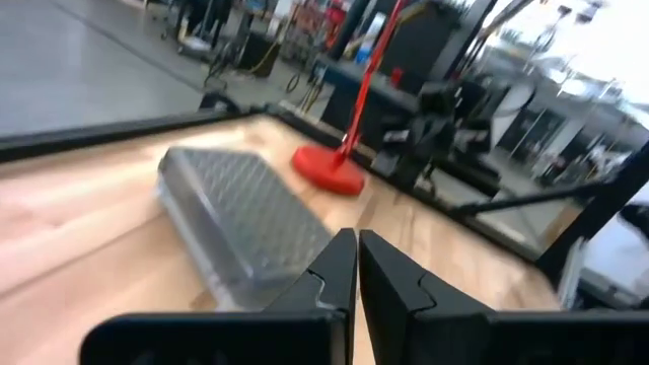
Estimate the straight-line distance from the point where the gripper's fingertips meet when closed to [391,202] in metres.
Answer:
0.587

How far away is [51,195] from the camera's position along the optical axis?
303 mm

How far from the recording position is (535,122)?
4.357 m

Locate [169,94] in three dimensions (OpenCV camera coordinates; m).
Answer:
(-1.424, -0.825, 2.956)

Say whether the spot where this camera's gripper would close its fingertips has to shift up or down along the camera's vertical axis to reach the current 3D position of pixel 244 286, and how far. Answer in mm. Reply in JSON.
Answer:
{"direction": "down", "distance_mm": 57}

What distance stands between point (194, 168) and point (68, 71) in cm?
302.5

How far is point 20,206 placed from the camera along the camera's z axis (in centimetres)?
28.0

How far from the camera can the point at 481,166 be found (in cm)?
110.9

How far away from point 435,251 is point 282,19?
13.697 ft

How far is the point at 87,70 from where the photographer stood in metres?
2.682

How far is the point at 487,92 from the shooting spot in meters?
0.565

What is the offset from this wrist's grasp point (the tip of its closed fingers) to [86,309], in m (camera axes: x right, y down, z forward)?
(-0.184, 0.071, 0.126)

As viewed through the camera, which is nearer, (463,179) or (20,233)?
(20,233)

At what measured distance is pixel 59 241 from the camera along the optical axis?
0.269 metres

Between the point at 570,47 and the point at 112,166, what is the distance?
531.4 centimetres

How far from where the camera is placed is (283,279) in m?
0.257

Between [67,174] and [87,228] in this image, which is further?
[67,174]

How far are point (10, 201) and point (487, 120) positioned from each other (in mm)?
587

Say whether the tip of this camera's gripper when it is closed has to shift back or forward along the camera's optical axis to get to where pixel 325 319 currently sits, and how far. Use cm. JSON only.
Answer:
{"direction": "back", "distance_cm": 7.4}

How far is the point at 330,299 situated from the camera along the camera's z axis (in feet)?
0.204

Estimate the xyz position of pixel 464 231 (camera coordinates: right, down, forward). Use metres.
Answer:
(0.312, 0.104, 0.742)

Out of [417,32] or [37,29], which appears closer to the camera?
[417,32]

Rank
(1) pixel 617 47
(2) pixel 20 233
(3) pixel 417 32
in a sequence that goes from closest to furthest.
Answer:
(2) pixel 20 233, (3) pixel 417 32, (1) pixel 617 47

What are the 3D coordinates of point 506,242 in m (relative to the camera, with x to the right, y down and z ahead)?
(0.411, 0.131, 0.749)

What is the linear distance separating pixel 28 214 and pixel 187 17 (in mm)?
4416

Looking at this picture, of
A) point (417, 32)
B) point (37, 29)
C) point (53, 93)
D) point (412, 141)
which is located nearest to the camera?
point (412, 141)

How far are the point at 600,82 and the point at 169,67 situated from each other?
199.50 inches
